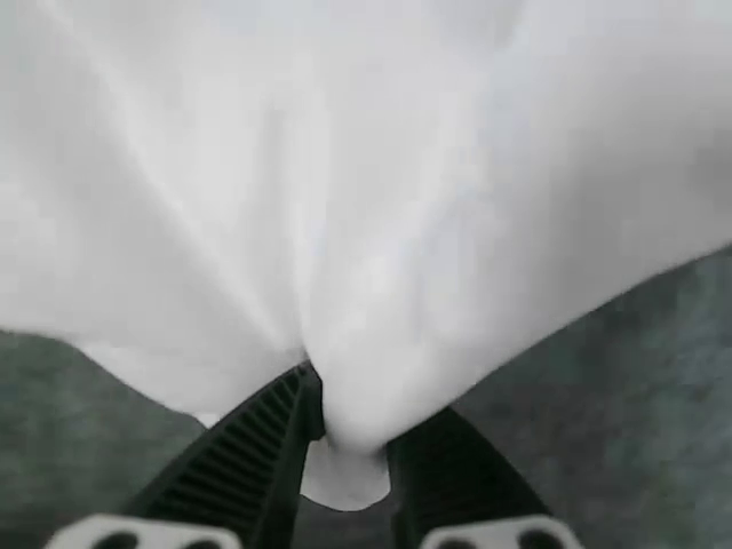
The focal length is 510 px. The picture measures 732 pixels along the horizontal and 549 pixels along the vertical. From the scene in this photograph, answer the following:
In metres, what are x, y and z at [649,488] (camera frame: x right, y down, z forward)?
(0.096, 0.075, 0.182)

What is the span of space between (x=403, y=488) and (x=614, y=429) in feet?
0.366

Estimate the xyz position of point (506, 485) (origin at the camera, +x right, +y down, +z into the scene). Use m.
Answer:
(0.021, 0.034, 0.085)

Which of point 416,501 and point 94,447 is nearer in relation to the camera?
point 416,501

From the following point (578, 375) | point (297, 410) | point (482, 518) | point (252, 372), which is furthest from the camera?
point (578, 375)

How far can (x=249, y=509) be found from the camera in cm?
8.0

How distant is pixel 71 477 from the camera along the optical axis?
0.504ft

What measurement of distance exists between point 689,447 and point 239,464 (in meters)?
0.159

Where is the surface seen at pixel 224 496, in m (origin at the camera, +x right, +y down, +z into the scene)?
(-0.024, 0.035, 0.082)

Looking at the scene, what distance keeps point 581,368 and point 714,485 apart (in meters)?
0.082

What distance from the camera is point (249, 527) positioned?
0.078 m

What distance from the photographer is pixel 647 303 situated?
14.8 cm

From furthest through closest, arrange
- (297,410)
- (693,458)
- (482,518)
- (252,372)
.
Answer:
(693,458) → (252,372) → (297,410) → (482,518)

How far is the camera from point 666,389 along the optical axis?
6.44 inches

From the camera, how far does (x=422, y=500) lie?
83 mm

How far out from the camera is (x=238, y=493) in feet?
0.272

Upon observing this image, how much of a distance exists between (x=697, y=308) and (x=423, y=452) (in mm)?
105

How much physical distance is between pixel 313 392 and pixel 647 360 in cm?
10.6

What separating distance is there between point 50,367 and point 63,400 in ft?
0.036

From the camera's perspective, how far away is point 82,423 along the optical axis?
0.479 ft

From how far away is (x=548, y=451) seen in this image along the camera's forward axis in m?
0.170

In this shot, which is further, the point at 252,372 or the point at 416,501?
the point at 252,372

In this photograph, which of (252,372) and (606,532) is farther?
(606,532)
